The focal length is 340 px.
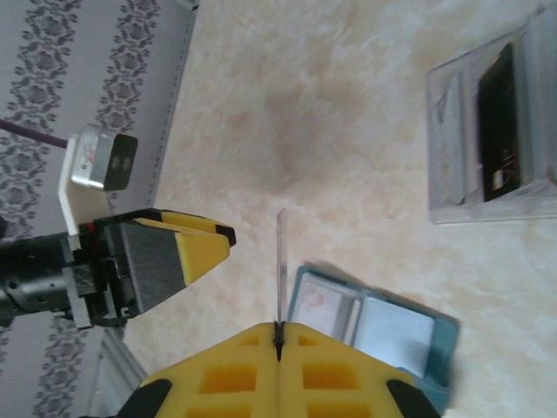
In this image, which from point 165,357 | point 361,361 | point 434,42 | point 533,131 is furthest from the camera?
point 165,357

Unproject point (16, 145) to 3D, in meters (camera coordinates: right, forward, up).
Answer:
(-0.451, 0.582, 0.115)

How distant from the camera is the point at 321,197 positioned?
0.359 m

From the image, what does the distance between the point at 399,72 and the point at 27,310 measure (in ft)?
1.179

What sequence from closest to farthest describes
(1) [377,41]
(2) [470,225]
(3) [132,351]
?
(2) [470,225] < (1) [377,41] < (3) [132,351]

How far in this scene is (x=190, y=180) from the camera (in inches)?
22.16

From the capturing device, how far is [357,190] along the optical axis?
328mm

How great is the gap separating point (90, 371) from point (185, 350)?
1.255 ft

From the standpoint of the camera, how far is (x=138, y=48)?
0.683 metres

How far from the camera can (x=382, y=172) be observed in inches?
12.25

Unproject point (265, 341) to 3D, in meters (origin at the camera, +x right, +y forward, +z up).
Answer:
(-0.003, 0.079, -0.030)

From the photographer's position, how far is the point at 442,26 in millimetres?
289

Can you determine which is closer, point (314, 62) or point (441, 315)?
point (441, 315)

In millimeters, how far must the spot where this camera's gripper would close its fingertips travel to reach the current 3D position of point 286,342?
16

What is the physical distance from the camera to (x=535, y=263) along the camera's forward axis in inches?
8.70

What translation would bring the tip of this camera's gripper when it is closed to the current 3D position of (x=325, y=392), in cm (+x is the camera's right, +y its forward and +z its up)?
(0.8, -3.4, 0.4)

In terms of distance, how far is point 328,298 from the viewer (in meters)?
0.315

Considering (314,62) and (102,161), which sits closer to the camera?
(102,161)

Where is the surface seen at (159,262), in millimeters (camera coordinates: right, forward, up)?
(-75, 216, -31)

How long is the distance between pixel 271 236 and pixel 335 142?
13.2 cm

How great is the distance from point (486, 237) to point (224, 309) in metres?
0.320

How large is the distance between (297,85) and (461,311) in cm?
29.8

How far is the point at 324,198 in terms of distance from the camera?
356mm

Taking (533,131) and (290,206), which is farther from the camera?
(290,206)

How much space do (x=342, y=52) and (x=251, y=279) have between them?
279 millimetres

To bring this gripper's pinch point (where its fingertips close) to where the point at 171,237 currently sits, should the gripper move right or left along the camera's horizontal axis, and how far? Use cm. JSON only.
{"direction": "left", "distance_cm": 6.8}

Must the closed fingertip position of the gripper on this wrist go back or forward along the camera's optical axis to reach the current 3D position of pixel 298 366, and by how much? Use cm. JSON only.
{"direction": "back", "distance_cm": 2.5}
